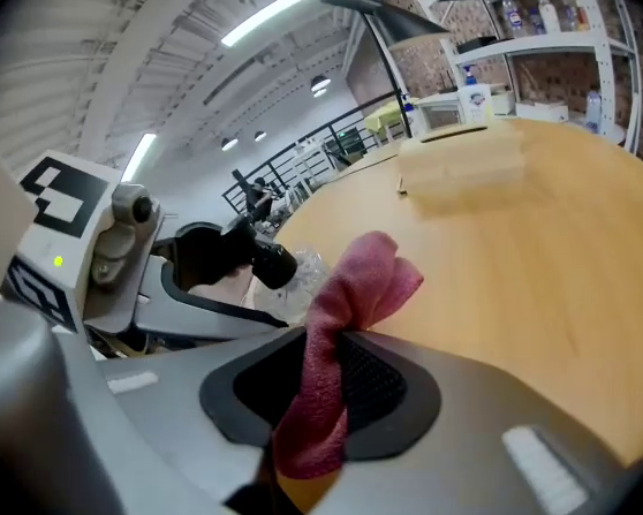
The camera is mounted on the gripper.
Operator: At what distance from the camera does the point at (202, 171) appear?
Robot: 3736 mm
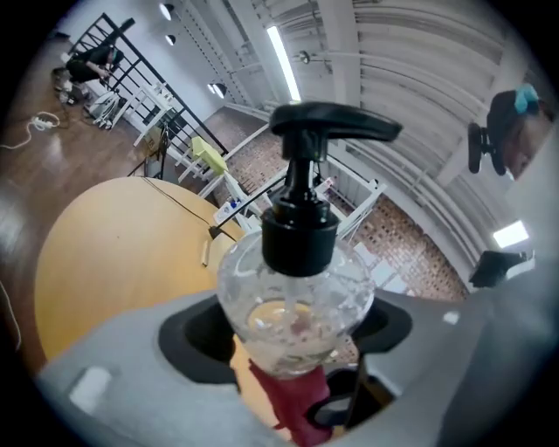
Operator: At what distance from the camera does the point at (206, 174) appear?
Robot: 2700 mm
